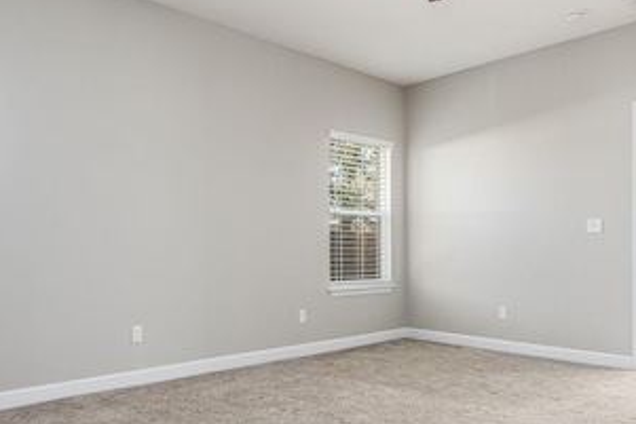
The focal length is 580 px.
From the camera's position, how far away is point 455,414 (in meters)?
3.40

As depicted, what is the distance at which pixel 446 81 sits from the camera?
6.15m

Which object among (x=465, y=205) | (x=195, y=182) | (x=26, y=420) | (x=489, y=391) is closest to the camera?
(x=26, y=420)

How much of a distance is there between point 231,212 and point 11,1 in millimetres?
2088

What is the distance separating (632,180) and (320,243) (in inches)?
109

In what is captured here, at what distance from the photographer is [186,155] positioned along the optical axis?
462cm

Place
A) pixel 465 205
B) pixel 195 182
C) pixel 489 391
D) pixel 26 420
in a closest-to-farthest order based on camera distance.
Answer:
pixel 26 420, pixel 489 391, pixel 195 182, pixel 465 205

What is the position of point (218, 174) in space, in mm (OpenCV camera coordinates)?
(-808, -296, 4814)

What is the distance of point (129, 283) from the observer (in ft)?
13.8

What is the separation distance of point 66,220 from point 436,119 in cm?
388

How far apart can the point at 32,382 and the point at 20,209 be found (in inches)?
43.9

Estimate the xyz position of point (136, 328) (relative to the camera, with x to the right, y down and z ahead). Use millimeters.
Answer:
(-1328, 865, 4227)

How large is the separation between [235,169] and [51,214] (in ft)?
5.08

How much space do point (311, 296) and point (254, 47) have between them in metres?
2.30

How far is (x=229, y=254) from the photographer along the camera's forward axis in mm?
4841

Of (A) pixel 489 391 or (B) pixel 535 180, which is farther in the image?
(B) pixel 535 180

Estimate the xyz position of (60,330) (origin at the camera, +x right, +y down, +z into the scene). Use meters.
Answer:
(-1.72, 0.80, 3.86)

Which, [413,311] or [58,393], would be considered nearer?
[58,393]

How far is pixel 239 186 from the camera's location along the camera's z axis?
16.3ft

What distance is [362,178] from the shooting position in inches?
242

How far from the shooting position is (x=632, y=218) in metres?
4.67

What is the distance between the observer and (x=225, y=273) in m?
4.80
